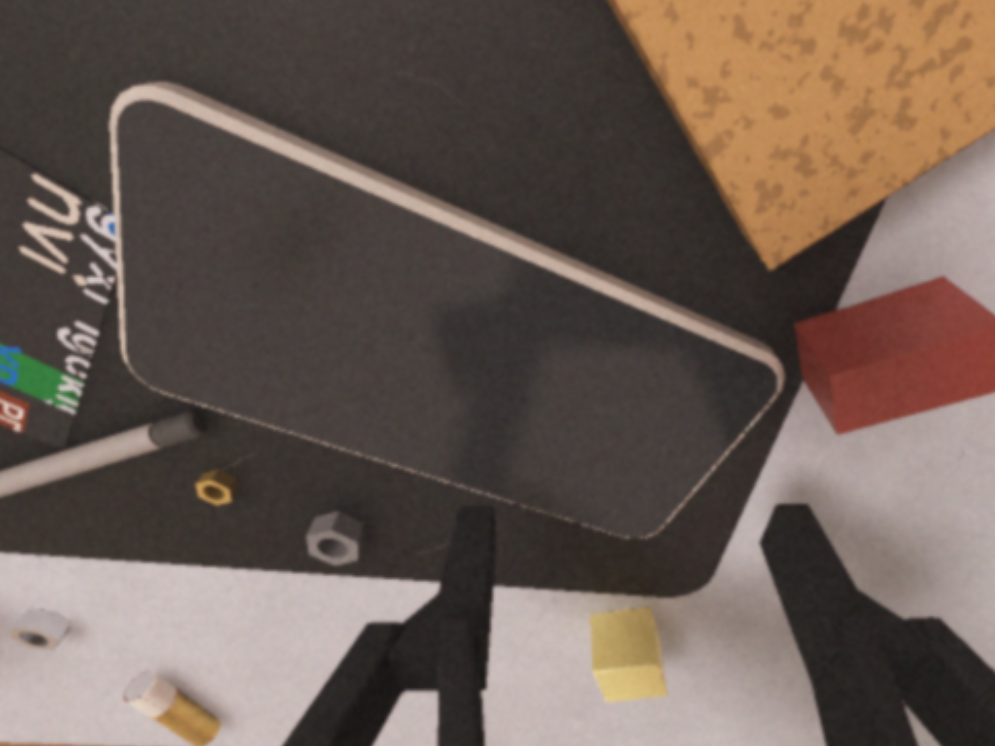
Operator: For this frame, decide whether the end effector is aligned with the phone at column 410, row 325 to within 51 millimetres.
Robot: No.
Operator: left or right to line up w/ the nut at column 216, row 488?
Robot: left
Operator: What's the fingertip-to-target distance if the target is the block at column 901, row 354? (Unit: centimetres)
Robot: 7.2
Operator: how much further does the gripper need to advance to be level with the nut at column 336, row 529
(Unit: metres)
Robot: 0.022
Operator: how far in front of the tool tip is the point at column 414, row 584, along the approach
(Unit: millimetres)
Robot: 29
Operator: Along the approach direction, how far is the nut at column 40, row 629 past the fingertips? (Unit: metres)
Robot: 0.024
